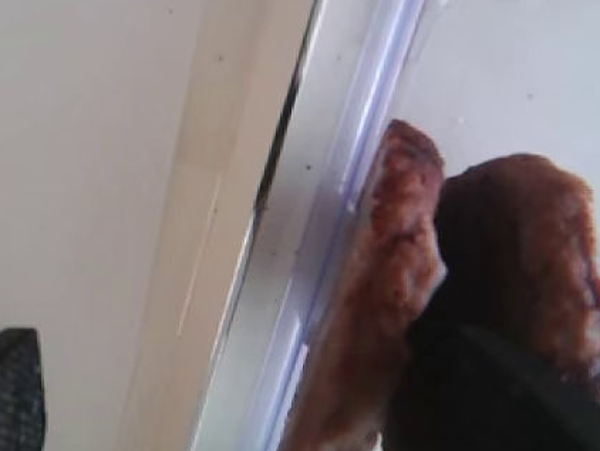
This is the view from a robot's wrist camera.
What's the distance to the greyish patty at pixel x=364, y=323 from the camera position? Answer: The estimated depth of the greyish patty at pixel x=364, y=323 from the camera is 12.0 centimeters.
Can you measure the point at x=162, y=283 to the greyish patty at pixel x=364, y=323? Answer: In the real scene, the point at x=162, y=283 and the greyish patty at pixel x=364, y=323 are separated by 10.2 centimeters, point to point.
I'm checking: the point at x=464, y=54 further than 36 centimeters from the camera? Answer: No
Looking at this photo, is the point at x=118, y=440 or the point at x=181, y=97 farther from where the picture was taken? Answer: Of the point at x=118, y=440 and the point at x=181, y=97, the one sitting further away is the point at x=118, y=440.
Q: distance between the point at x=464, y=54 and the point at x=118, y=440? Answer: The direct distance between the point at x=464, y=54 and the point at x=118, y=440 works out to 16.0 centimeters.
How far apart, point to point, are the point at x=181, y=97 and the point at x=576, y=379? Answer: The point at x=576, y=379 lies at a distance from the point at x=181, y=97 of about 12.2 centimeters.
